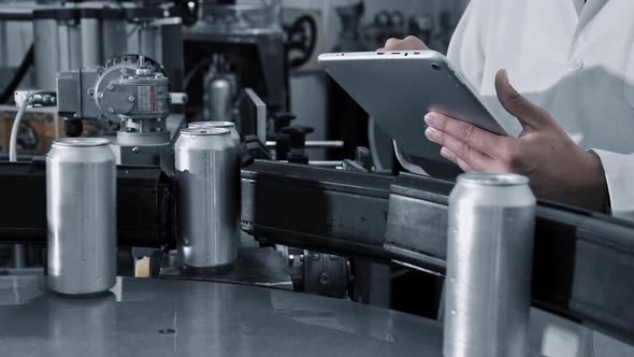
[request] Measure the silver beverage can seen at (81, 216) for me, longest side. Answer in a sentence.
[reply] The estimated length of the silver beverage can seen at (81, 216) is 5.8 inches.
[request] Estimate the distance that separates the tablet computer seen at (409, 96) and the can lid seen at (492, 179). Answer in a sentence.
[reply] From the tablet computer seen at (409, 96) to the can lid seen at (492, 179) it is 10.5 inches.
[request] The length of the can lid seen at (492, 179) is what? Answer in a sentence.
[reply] Judging from the image, the can lid seen at (492, 179) is about 2.2 inches long.
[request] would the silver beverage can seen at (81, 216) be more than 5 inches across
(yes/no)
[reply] no
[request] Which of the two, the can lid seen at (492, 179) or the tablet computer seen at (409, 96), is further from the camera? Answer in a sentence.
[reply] Checking the can lid seen at (492, 179) against the tablet computer seen at (409, 96), the farther from the camera turns out to be the tablet computer.
